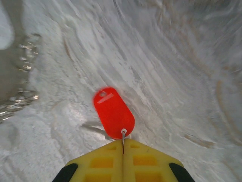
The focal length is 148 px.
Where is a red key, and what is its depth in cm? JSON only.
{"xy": [113, 113], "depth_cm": 12.0}
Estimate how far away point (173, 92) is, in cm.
11.9
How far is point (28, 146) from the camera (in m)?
0.144
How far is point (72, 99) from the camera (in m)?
0.134
